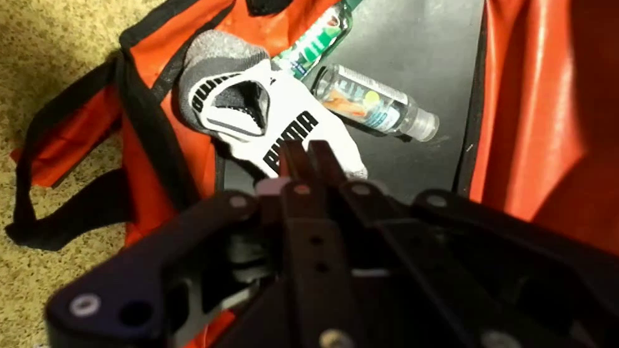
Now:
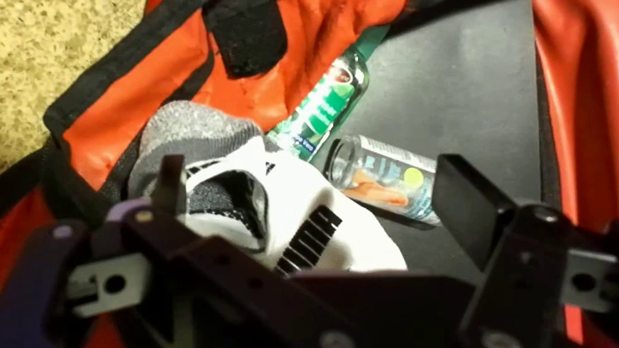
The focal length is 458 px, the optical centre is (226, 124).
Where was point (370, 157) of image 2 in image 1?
[343, 81]
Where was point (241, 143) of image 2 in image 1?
[255, 63]
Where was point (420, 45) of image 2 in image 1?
[396, 0]
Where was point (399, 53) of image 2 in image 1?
[378, 5]
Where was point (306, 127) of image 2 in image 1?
[301, 56]
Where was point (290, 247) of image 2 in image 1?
[280, 137]
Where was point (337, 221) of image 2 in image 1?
[315, 122]
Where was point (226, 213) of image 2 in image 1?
[240, 109]
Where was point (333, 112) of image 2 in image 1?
[322, 47]
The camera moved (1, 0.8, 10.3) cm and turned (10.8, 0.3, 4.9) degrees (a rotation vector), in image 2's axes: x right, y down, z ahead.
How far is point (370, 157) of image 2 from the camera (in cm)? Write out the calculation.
In image 1: (343, 81)
Lens distortion: small
Without the rotation = (343, 81) rotated by (-10.8, -0.3, -4.9) degrees = (340, 158)
Disparity in x = 340 - 370 = -30 px
Pixels from centre = 340 - 226 = 114 px
Depth = (focal length * move right - pixels from centre * move ahead) / disparity = (458 * 1 - 114 * 10.3) / (-30) = (458 - 1174.2) / (-30) = -716.2 / (-30) = 23.9 cm
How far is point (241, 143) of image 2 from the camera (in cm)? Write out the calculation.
In image 1: (255, 63)
Lens distortion: small
Without the rotation = (255, 63) rotated by (-10.8, -0.3, -4.9) degrees = (251, 147)
Disparity in x = 251 - 241 = 10 px
Pixels from centre = 251 - 226 = 25 px
Depth = (focal length * move right - pixels from centre * move ahead) / disparity = (458 * 1 - 25 * 10.3) / 10 = (458 - 257.5) / 10 = 200.5 / 10 = 20.1 cm
